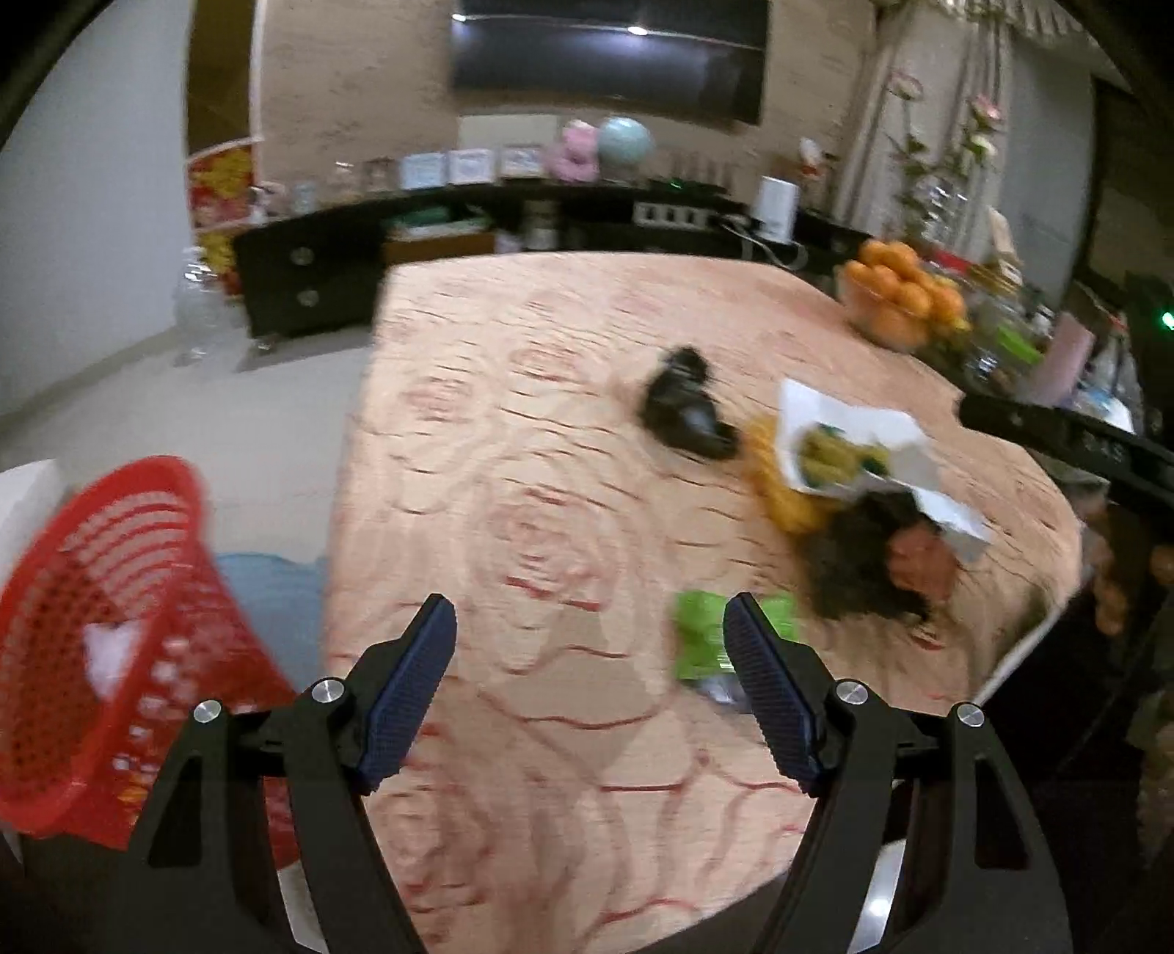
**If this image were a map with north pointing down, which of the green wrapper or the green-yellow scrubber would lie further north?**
The green wrapper.

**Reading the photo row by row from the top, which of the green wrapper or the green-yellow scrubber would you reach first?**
The green-yellow scrubber.

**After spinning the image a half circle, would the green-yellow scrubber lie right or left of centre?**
Left.

